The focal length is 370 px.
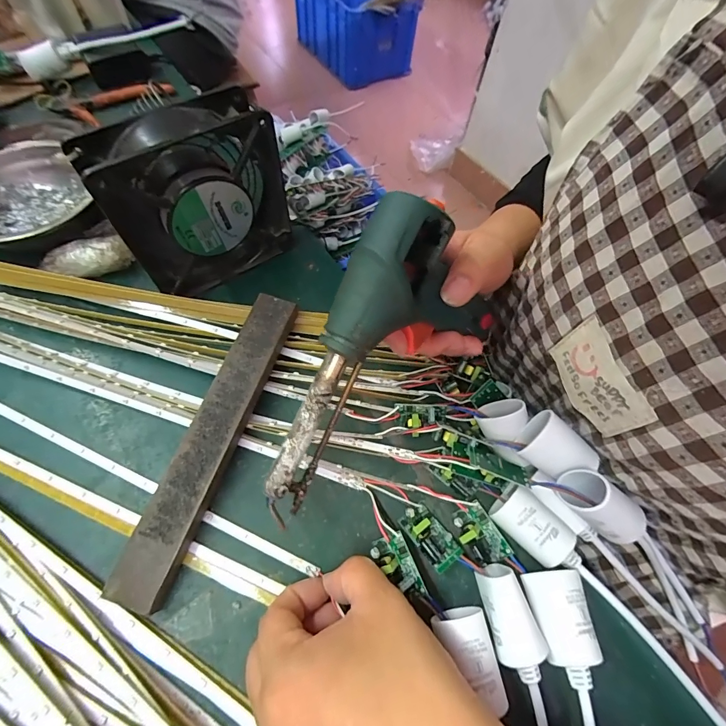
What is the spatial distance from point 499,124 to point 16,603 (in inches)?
68.67

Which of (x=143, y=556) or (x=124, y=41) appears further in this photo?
(x=124, y=41)

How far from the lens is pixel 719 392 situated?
150 millimetres

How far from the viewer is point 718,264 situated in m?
0.155

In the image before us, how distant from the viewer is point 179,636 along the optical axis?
202mm

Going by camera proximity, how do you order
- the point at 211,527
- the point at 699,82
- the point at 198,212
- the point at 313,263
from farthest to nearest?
the point at 313,263 → the point at 198,212 → the point at 211,527 → the point at 699,82

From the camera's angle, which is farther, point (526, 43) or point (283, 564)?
point (526, 43)

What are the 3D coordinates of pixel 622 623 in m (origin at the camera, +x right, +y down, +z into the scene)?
(0.152, 0.152, 0.215)

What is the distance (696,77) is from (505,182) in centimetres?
154.5

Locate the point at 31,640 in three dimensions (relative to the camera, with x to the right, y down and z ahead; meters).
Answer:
(-0.171, 0.143, 0.189)

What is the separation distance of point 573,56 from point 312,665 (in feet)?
1.261

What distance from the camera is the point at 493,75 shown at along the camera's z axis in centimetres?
130.5

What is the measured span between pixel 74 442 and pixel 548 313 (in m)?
0.320

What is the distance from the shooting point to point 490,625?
0.654 ft

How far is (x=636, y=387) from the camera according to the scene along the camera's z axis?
7.07 inches

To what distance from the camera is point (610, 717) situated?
0.197m

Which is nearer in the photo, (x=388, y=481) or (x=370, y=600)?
(x=370, y=600)

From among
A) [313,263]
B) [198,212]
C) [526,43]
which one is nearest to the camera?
[198,212]

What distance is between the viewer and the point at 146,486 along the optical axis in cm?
23.5

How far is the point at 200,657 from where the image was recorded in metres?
0.197

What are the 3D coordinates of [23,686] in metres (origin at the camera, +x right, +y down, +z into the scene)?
(-0.161, 0.154, 0.175)

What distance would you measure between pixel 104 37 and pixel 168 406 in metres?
0.462

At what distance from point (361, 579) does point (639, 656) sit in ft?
0.558
